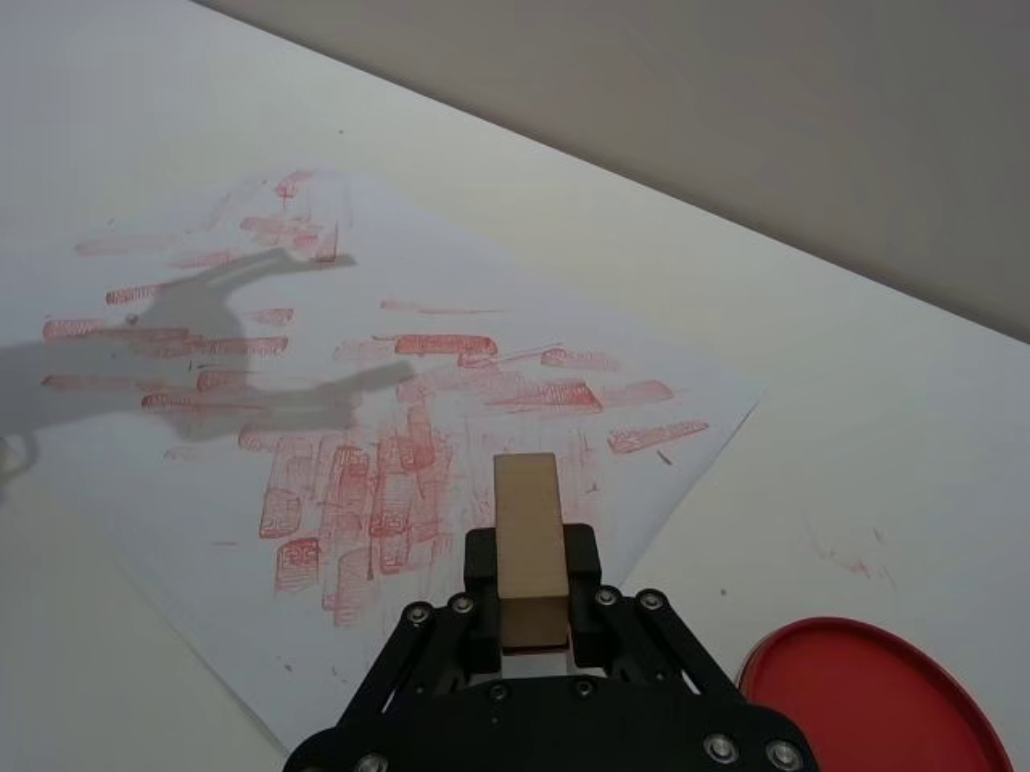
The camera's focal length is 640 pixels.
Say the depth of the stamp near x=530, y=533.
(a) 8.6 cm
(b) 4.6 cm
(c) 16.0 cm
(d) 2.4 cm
c
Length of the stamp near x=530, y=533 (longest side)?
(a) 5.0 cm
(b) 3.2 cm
a
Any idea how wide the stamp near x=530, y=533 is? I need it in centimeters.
1.7 cm.
